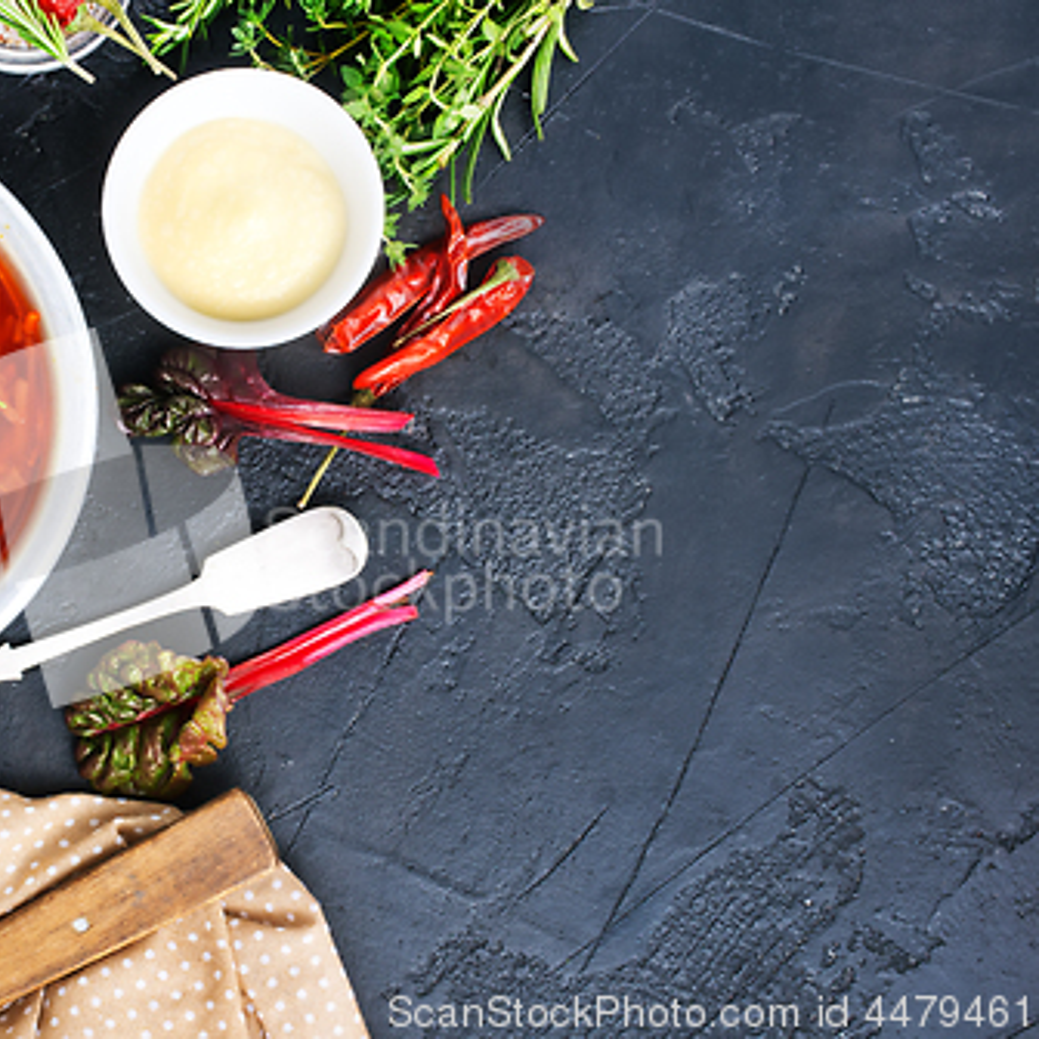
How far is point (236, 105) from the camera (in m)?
0.854
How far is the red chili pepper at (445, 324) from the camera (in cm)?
87.9
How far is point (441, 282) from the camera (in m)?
0.877
